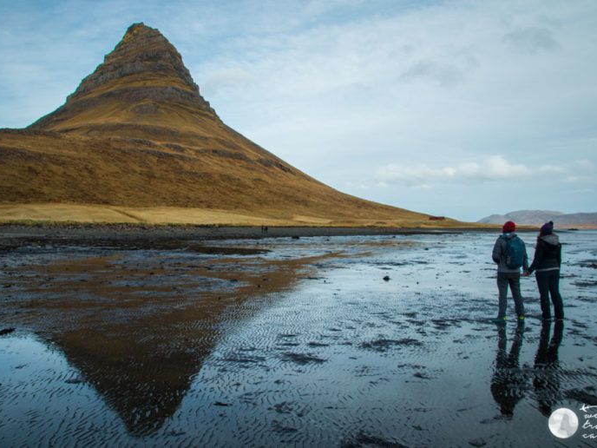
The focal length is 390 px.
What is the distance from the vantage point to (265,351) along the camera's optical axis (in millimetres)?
6710

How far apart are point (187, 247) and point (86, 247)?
6770mm

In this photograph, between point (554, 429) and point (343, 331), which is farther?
point (343, 331)

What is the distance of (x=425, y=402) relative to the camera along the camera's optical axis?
4770mm

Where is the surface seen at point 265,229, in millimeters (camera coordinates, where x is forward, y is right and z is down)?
(54126, -4614, 808)

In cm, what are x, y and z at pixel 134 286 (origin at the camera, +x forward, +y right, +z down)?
(1254, -523, 202)

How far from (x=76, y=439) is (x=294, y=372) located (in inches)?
110

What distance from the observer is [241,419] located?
4.32 meters

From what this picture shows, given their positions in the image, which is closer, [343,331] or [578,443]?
[578,443]

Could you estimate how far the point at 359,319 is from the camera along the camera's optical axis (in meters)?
8.92

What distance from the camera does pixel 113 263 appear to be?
1851 cm

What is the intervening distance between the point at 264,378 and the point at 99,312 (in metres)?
5.47

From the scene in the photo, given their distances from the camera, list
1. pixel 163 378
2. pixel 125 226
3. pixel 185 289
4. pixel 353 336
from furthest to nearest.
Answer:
pixel 125 226, pixel 185 289, pixel 353 336, pixel 163 378

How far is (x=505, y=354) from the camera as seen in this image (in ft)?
21.4

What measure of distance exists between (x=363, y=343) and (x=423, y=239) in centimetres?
4678

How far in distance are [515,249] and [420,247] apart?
2768 cm

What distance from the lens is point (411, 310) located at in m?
9.97

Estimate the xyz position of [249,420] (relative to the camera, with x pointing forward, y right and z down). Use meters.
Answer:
(4.30, -0.54, 2.16)

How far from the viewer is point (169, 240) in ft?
119

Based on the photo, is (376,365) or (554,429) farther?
(376,365)

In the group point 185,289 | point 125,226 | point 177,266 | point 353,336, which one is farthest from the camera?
point 125,226

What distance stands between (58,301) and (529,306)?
12439 mm

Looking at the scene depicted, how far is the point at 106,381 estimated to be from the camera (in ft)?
17.3
